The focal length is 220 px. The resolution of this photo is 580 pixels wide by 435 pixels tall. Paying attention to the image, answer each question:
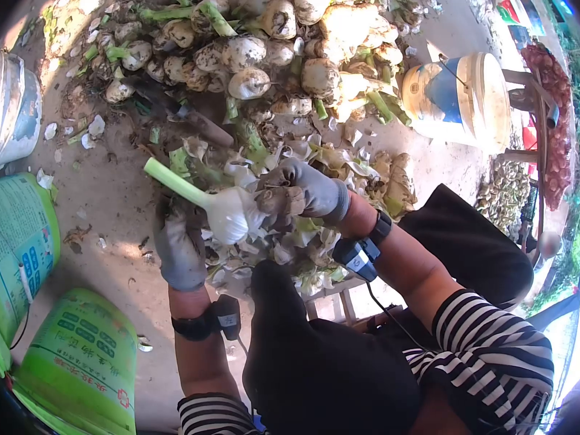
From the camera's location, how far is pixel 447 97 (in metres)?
0.357

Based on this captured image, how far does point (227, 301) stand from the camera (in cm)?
28.2

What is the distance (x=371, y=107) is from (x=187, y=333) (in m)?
0.528

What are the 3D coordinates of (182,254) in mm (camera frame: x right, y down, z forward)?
(-125, 44, 236)

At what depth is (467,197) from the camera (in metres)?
0.795

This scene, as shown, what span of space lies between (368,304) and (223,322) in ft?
1.955

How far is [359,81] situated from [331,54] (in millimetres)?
92

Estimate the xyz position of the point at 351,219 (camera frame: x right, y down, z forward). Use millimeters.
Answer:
(79, 3, 279)

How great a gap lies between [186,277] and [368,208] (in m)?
0.244

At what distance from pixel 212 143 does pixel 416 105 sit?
0.505 metres

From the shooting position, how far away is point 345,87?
0.324 m

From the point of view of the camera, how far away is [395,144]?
0.535 meters

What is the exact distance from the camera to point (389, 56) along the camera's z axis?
0.341 m

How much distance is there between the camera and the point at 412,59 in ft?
1.506

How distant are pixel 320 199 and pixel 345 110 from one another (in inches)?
9.27

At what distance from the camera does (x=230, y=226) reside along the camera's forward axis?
23.4 centimetres

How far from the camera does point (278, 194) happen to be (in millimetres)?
222

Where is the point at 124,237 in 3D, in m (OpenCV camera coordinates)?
(-0.347, 0.044, 0.370)
